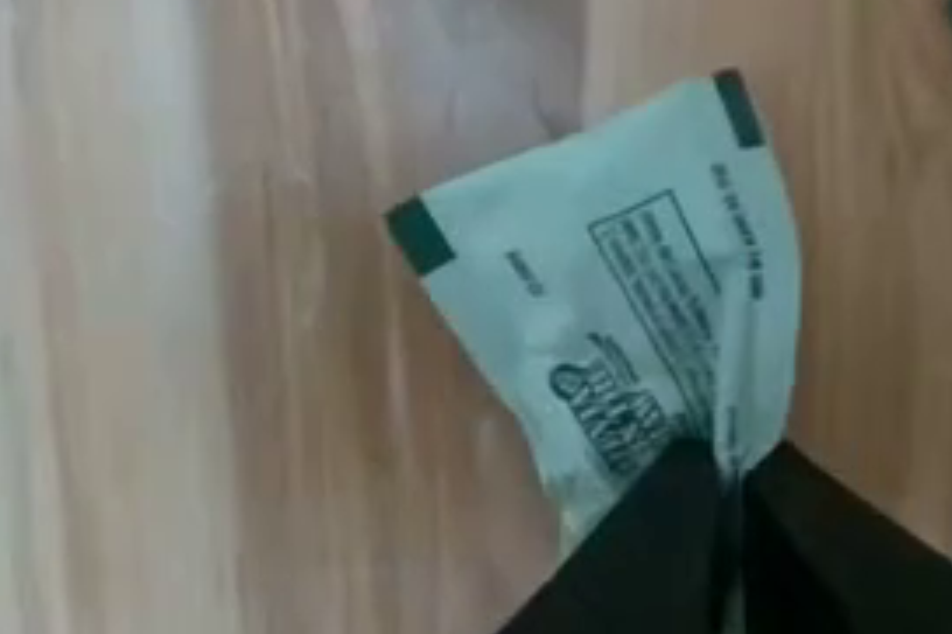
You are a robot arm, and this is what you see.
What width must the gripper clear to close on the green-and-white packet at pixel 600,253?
3.0 centimeters
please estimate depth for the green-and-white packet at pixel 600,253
10.0 centimeters
